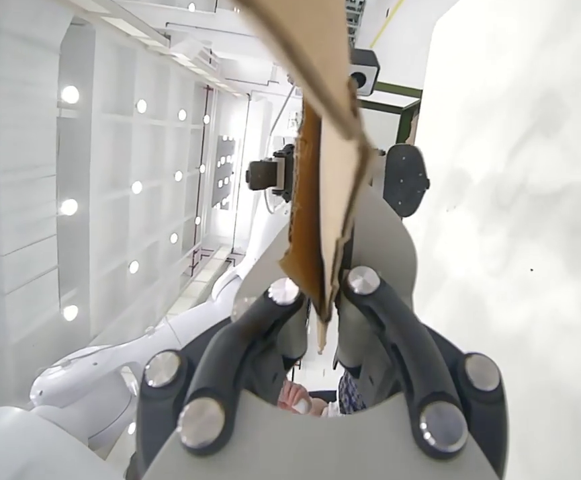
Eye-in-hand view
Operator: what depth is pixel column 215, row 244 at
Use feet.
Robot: About 24 ft from the camera.
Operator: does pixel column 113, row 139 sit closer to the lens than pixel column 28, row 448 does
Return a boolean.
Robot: false
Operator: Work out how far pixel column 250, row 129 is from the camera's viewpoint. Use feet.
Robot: It's about 22 ft away.
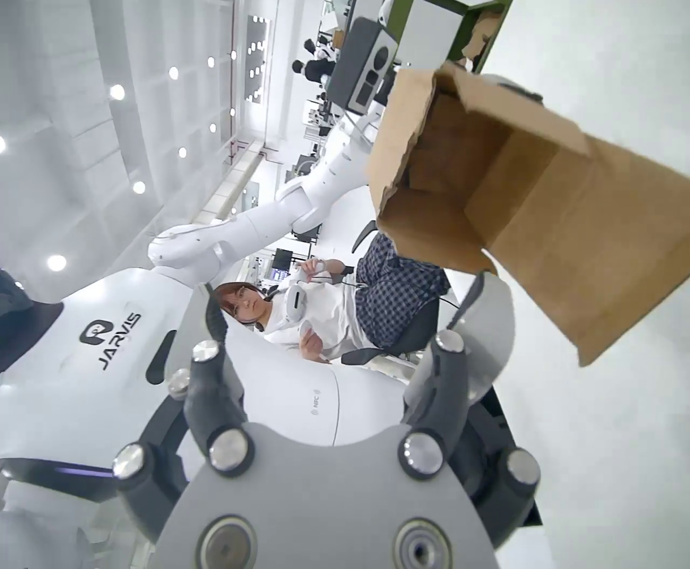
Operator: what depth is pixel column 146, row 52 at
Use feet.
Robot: About 12 ft from the camera.
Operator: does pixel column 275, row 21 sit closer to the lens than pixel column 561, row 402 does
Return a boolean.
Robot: false
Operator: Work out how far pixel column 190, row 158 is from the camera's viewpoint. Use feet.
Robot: It's about 17 ft away.
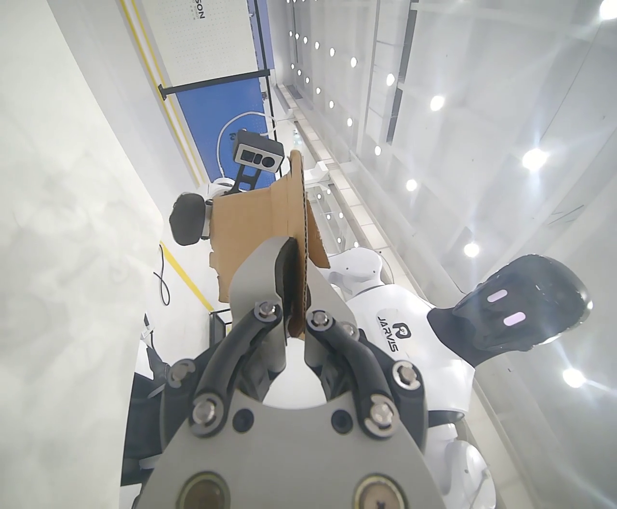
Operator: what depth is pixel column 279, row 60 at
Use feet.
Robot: About 21 ft from the camera.
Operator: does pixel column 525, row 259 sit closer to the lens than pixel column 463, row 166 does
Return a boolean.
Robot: true
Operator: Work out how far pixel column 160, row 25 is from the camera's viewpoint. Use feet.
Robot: It's about 6 ft away.
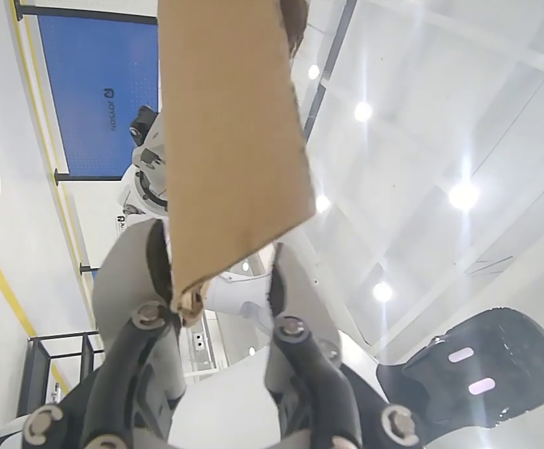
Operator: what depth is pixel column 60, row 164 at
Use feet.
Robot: About 9 ft from the camera.
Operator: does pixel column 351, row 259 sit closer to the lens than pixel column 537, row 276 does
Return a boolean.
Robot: false
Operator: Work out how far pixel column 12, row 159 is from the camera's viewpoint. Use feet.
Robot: It's about 6 ft away.
